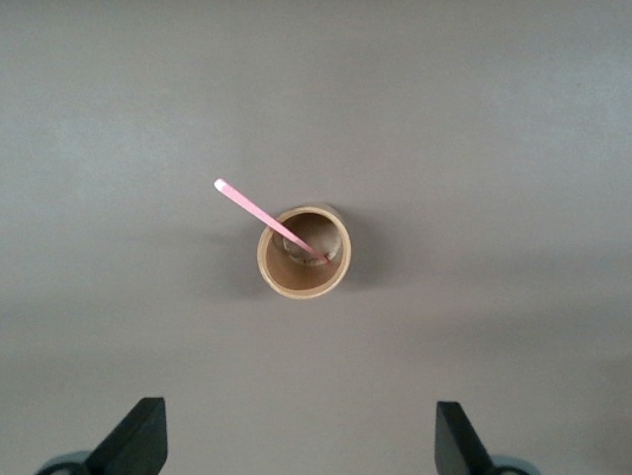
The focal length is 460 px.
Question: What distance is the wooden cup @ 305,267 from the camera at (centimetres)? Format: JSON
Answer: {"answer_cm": 50.4}

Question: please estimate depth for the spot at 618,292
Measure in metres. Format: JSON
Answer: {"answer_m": 0.516}

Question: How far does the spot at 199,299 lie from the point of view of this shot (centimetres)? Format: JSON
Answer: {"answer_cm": 54.1}

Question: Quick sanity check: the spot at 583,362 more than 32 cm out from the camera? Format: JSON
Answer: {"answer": true}

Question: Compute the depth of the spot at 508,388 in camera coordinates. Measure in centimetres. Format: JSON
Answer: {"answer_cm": 53.8}

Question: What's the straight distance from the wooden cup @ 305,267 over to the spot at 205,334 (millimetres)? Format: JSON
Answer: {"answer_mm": 150}

